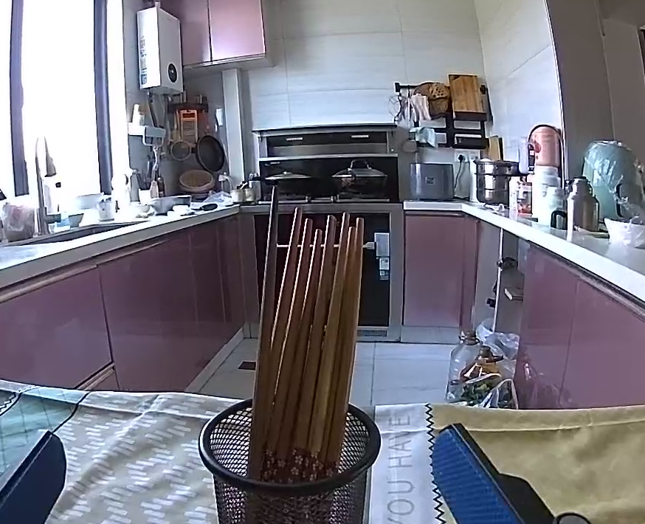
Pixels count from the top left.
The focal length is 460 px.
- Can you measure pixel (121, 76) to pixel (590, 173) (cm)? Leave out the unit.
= 236
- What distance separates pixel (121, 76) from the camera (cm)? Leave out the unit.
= 224
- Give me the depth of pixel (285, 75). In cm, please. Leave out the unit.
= 288
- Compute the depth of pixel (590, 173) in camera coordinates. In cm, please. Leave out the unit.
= 149
